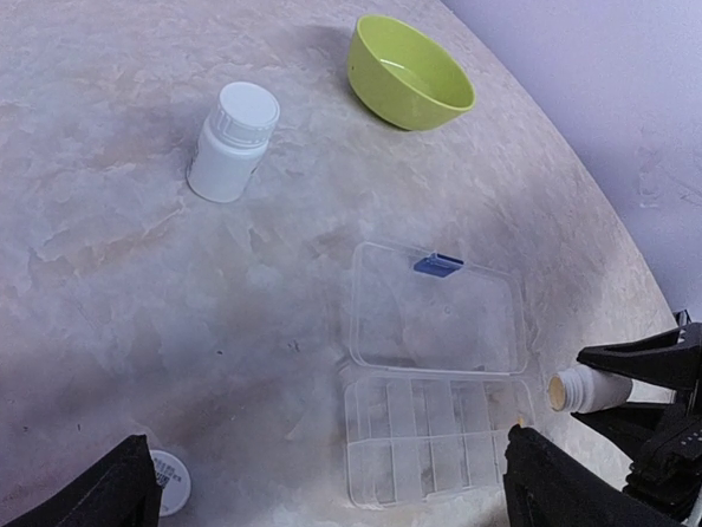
1. After the wrist spins the camera 360 degrees about its viewing axis, where does the small white bottle near (x=238, y=128) appear, right or left?
A. right B. left
B.
2. Pushing the small white bottle near (x=238, y=128) from its left side in the image, would it travel toward the middle or the edge of the photo?
A. the middle B. the edge
A.
